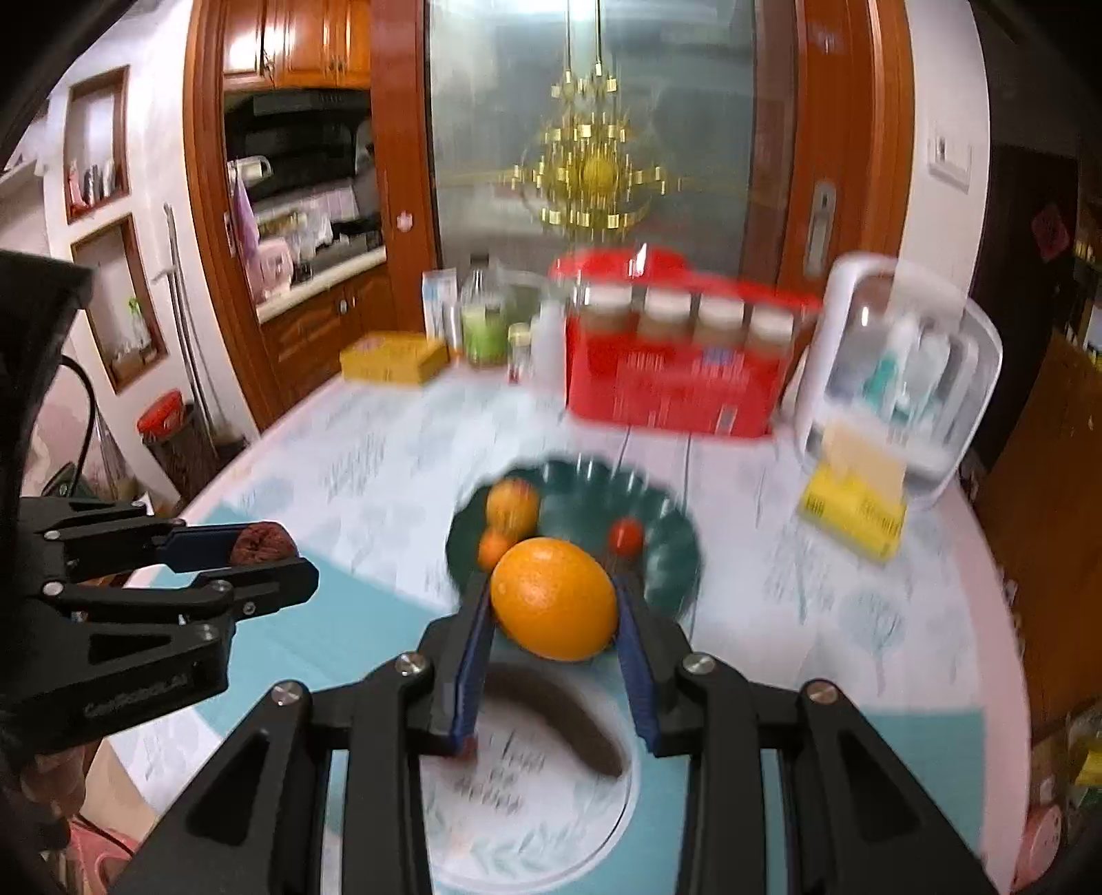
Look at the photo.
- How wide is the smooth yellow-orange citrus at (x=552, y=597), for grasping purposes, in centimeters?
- 3.8 centimeters
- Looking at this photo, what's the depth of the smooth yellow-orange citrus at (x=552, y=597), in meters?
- 0.106 meters
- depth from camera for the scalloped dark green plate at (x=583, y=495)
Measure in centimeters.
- 46.3 centimeters
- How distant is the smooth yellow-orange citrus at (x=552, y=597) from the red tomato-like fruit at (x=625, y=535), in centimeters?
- 29.6 centimeters
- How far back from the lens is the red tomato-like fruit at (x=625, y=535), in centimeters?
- 39.3 centimeters
